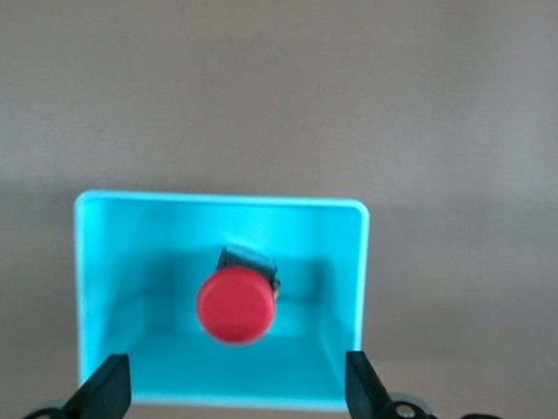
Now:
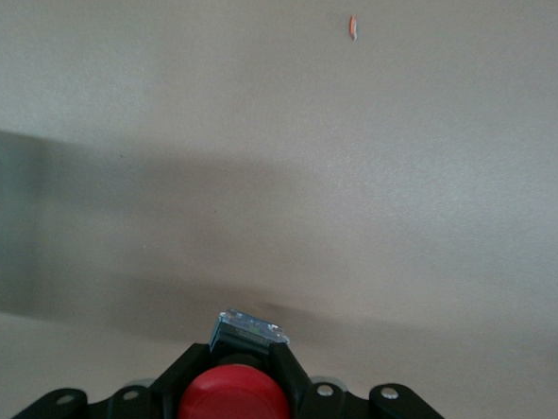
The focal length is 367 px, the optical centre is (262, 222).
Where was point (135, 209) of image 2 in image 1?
[470, 255]
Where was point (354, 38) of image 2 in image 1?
out of view
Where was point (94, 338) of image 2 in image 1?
[436, 370]
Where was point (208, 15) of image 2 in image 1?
[526, 87]
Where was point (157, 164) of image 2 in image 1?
[488, 214]
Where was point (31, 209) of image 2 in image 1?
[379, 268]
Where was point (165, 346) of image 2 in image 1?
[499, 368]
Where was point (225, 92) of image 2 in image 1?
[543, 147]
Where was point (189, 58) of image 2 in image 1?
[512, 123]
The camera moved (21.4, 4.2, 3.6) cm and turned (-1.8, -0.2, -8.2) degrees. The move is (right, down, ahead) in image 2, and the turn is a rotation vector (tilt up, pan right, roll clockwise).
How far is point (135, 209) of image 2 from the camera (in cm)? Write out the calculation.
Same point in image 1: (470, 255)
Lens distortion: small
With the camera's turn undone = (470, 255) rotated by (1.8, 0.2, 8.2) degrees = (465, 273)
Disparity in x = 465 - 135 = 330 px
Pixels from centre = 465 - 262 = 203 px
Depth = (focal length * move right - pixels from centre * move ahead) / disparity = (367 * 21.4 - 203 * 3.6) / 330 = (7853.8 - 730.8) / 330 = 7123 / 330 = 21.6 cm
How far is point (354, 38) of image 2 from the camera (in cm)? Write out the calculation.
Same point in image 1: out of view, so can't triangulate
Depth ≈ 19.6 cm
